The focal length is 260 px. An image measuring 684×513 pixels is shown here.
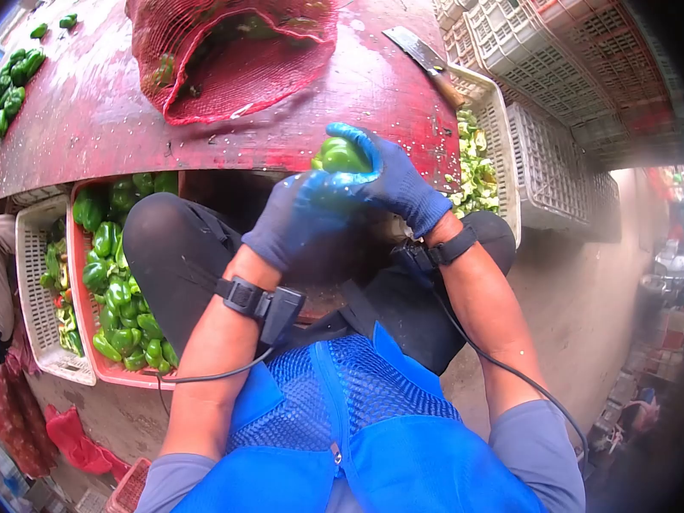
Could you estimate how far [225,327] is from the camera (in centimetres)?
26.4

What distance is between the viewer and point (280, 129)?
0.398 meters

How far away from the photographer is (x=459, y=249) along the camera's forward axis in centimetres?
29.0

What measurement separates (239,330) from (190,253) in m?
0.114

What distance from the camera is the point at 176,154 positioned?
14.18 inches

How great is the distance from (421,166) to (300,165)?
0.217 metres

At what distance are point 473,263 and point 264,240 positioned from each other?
0.802ft

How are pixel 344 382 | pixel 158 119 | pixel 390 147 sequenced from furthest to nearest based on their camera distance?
1. pixel 158 119
2. pixel 390 147
3. pixel 344 382

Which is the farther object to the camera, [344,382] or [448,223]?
[448,223]

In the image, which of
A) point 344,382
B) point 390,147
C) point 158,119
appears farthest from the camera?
point 158,119

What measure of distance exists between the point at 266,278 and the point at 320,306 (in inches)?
18.82

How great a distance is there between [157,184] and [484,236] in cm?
61.2

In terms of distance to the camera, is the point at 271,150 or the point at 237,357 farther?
the point at 271,150

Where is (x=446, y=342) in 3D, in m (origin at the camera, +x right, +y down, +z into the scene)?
(0.171, 0.137, 0.387)

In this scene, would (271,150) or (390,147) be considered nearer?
(390,147)

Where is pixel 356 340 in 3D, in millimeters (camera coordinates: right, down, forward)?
(19, 103, 310)

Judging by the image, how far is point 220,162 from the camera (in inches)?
14.91

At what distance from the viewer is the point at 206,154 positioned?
373 mm

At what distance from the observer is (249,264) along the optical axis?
283mm

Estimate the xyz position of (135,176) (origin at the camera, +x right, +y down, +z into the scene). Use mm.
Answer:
(-435, -175, 415)

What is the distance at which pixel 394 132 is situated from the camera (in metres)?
0.434

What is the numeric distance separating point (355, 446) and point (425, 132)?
1.635 feet

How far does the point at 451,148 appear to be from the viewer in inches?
17.91
